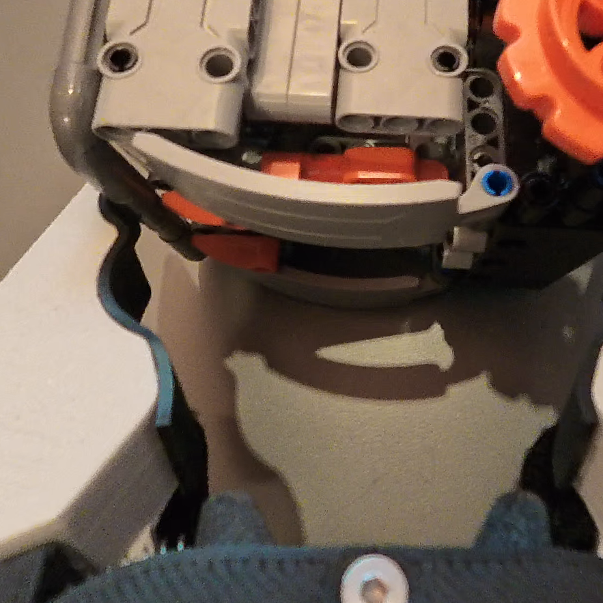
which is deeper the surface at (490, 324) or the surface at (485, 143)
the surface at (490, 324)

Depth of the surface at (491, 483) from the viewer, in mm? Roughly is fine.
150 mm

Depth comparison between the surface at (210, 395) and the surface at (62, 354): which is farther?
the surface at (210, 395)

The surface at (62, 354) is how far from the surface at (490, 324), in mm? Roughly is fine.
116 mm

